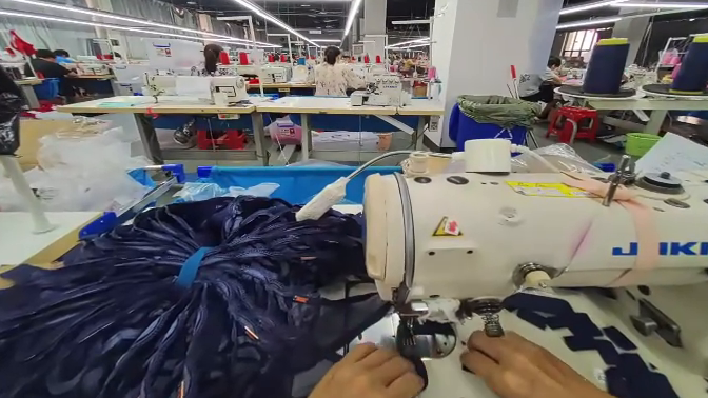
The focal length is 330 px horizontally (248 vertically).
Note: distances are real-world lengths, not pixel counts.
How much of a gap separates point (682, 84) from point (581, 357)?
21.73 inches

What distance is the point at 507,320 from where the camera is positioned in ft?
1.37

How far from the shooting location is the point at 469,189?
25.8 centimetres

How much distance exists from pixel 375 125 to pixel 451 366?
214.3cm

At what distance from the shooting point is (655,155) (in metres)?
0.65

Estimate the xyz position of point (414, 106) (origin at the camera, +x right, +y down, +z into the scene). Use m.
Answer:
(0.374, -0.758, 1.968)

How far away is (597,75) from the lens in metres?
0.47

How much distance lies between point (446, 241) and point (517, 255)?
0.173 ft

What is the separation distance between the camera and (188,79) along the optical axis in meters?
1.94

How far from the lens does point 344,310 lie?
0.43m

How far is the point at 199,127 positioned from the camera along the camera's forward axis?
3.33 m

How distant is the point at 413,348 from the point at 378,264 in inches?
7.97

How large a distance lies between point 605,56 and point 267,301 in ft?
2.08

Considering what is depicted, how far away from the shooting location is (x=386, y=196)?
0.25 metres

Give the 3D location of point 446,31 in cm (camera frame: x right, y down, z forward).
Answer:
(71.5, -170.6, 230.2)

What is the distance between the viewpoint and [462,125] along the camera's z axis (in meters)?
2.66

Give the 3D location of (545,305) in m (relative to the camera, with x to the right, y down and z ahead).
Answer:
(0.233, 0.167, 0.435)
